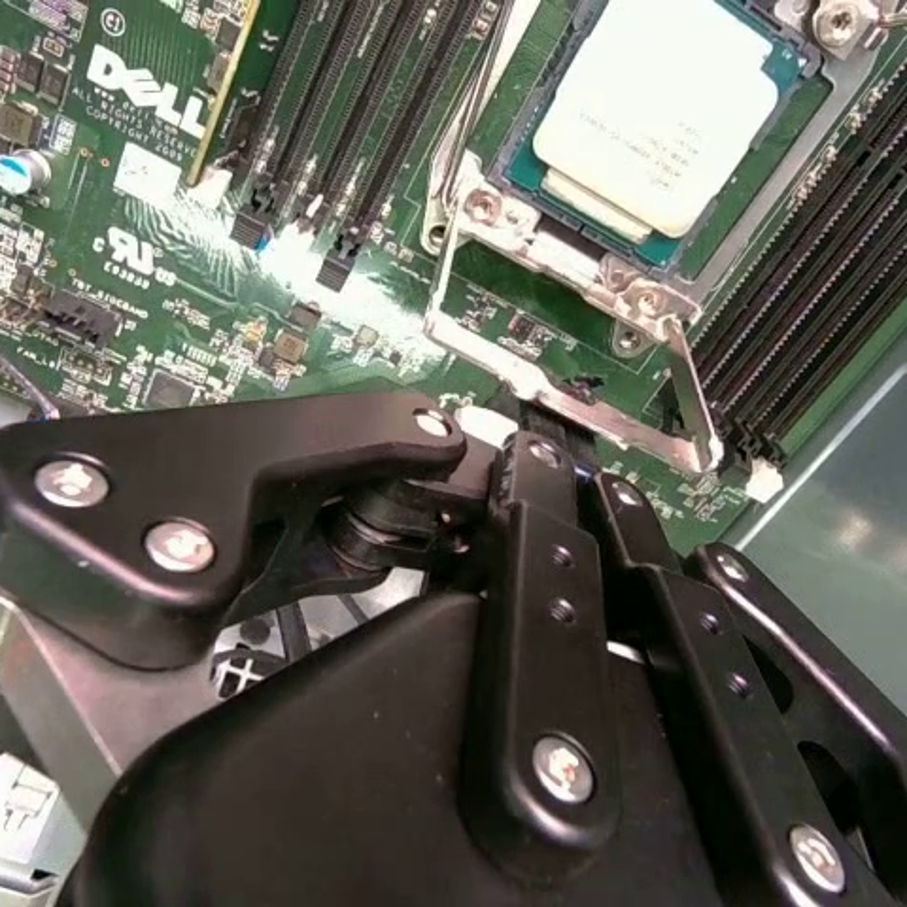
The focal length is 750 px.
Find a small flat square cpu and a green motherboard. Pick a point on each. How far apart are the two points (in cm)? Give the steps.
Small flat square cpu: at (667, 110), depth ≈ 16.1 cm
Green motherboard: at (89, 265), depth ≈ 18.4 cm
Difference across the image ≈ 14.0 cm
Depth difference = 18.4 − 16.1 = 2.3 cm
Total distance = √(difference across the image² + depth difference²) = √(14.0² + 2.3²) = 14.2 cm
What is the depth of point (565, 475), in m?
0.12
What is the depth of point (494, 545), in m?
0.10
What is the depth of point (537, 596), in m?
0.08
